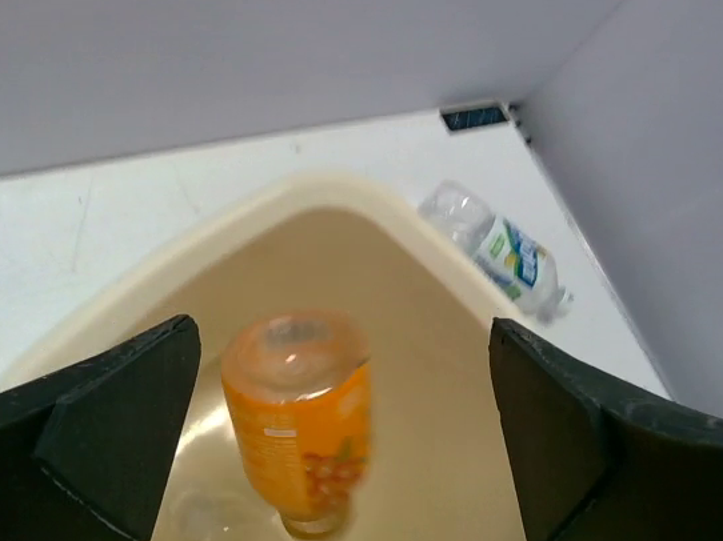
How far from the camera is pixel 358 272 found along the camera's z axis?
273 millimetres

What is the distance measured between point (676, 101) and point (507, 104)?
217 millimetres

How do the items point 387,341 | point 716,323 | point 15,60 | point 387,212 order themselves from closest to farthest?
point 387,212 < point 387,341 < point 15,60 < point 716,323

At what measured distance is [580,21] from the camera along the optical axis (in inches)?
23.86

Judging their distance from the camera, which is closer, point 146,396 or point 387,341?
point 146,396

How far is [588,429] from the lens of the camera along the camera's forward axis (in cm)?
8.2

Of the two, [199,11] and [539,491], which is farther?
[199,11]

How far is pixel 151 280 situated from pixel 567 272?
0.559 meters

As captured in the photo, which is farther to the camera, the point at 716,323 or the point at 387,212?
the point at 716,323

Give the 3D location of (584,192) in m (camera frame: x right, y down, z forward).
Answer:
(0.309, -0.108, 0.720)

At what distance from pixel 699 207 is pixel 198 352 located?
24.97 inches

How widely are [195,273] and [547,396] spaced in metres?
0.148

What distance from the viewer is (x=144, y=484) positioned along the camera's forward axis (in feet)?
0.373

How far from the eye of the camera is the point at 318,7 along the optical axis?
411 mm

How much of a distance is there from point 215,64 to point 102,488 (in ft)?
1.285

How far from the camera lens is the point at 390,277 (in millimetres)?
265

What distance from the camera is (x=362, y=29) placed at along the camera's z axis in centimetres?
45.7

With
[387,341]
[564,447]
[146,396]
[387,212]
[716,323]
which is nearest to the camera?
[564,447]

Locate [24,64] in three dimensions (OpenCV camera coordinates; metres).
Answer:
(-0.225, -0.138, 0.345)

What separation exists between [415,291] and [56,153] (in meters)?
0.353

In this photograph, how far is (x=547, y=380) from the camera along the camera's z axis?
0.101 meters

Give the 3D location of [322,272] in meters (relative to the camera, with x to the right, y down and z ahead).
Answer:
(-0.021, 0.001, 0.278)

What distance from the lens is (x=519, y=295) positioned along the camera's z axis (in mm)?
543
